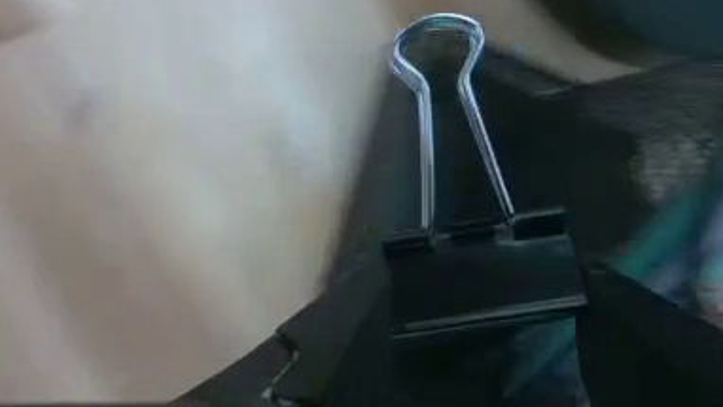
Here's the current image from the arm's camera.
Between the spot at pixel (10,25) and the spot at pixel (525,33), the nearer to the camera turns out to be the spot at pixel (10,25).
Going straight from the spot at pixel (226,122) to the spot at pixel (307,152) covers 26 millimeters.
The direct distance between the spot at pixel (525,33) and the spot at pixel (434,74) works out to 45 millimeters.
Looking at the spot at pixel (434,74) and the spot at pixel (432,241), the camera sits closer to the spot at pixel (432,241).
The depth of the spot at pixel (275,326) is 196 millimeters.
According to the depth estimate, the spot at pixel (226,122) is 190 millimeters from the camera.
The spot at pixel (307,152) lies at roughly 197 millimeters from the camera.
